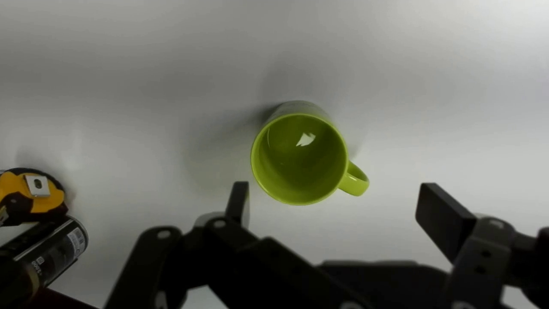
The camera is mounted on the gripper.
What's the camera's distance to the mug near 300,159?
366mm
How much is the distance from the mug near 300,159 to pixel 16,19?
351mm
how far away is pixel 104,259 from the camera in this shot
438mm
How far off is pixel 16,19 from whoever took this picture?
348mm
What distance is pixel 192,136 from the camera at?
375mm
